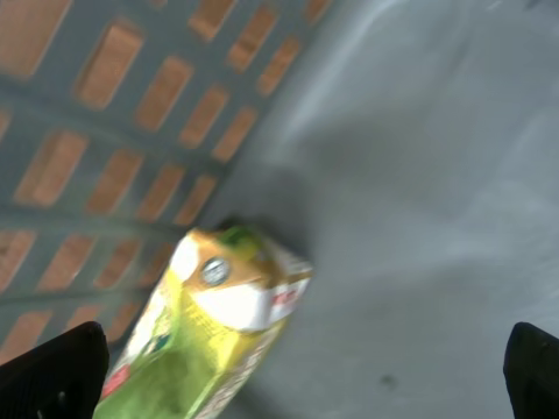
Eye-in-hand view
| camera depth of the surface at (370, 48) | 17.7 centimetres |
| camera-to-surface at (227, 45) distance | 13.9 centimetres |
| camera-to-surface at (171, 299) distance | 15.3 centimetres |
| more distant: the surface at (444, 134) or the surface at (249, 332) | the surface at (444, 134) |
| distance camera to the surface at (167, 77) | 12.8 centimetres |
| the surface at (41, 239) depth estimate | 12.9 centimetres |
